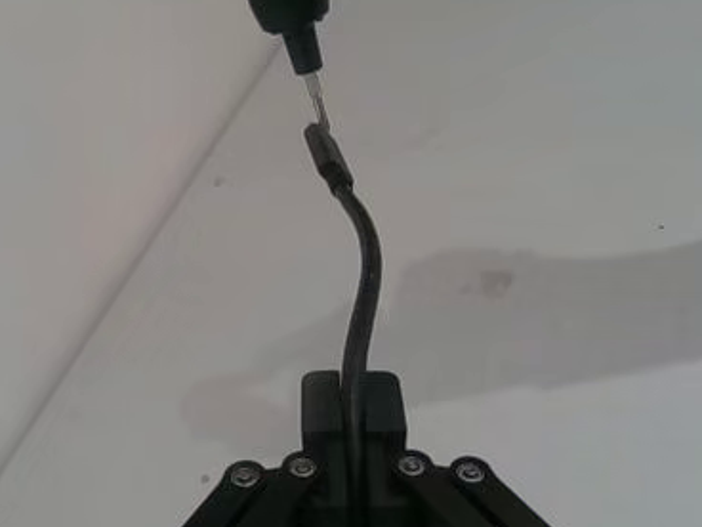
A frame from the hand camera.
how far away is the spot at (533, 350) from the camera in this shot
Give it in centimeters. Approximately 37.6 centimeters
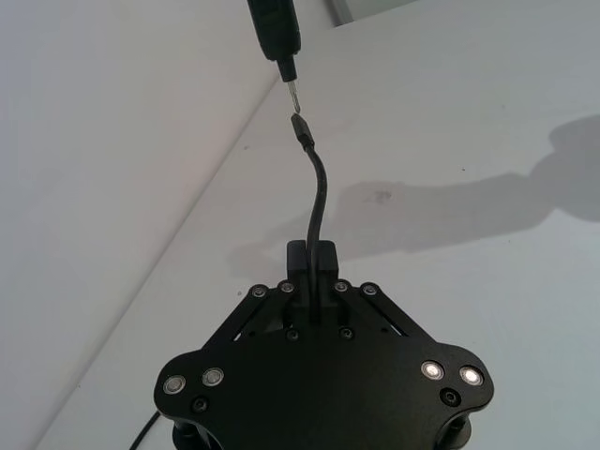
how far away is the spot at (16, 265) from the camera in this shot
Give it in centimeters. Approximately 39.4 centimeters
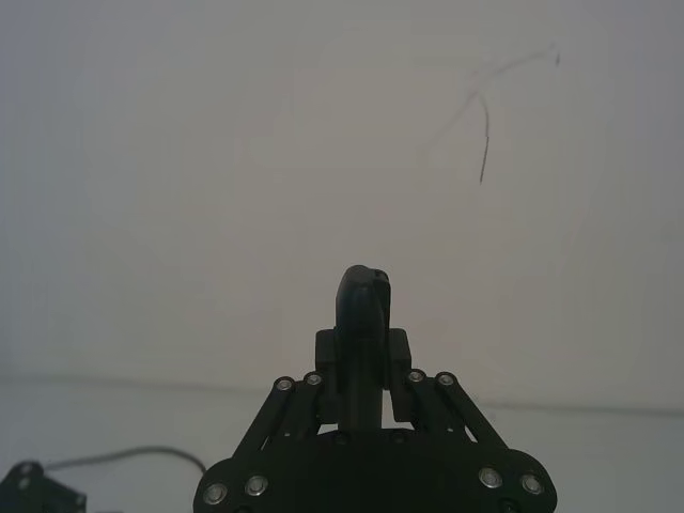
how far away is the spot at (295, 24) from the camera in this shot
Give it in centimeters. Approximately 39.2 centimeters
